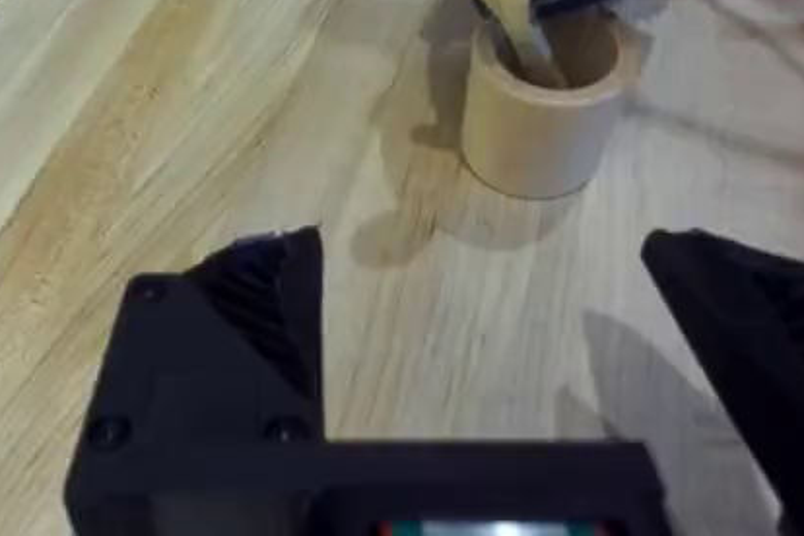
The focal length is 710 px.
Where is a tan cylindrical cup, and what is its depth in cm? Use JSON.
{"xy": [535, 134], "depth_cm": 25.5}
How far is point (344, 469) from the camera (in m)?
0.10
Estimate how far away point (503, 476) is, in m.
0.10
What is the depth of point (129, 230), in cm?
29.2
